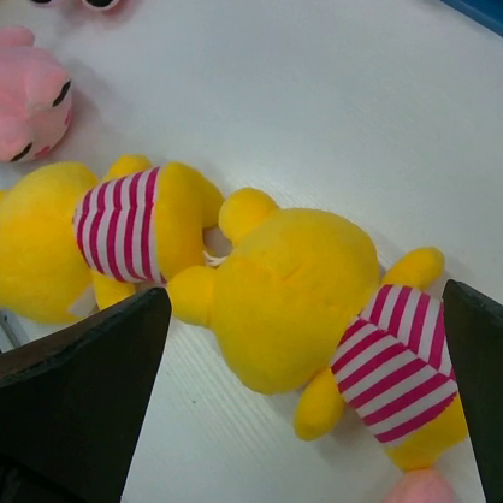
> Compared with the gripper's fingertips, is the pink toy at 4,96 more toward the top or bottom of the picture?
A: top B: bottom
A
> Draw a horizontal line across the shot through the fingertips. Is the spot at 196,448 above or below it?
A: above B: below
B
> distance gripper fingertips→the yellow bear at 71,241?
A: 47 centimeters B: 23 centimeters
B
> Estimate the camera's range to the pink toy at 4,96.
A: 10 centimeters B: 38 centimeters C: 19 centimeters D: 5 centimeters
B
